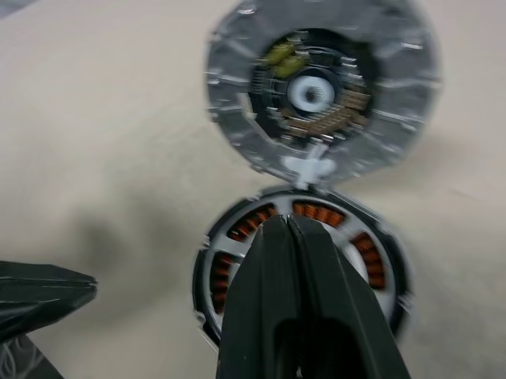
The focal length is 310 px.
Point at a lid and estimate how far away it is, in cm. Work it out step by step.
Position in the image: (322, 86)
Endpoints: (209, 94), (432, 94)
Span in pixels = 432 - 209 = 223 px
Actual span ≈ 8.9 cm
Distance from the camera = focal length × actual span / span in pixels = 310 × 8.9 / 223 = 12.4 cm
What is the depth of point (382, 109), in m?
0.124
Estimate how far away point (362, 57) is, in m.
0.113
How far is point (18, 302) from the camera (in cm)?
11.2
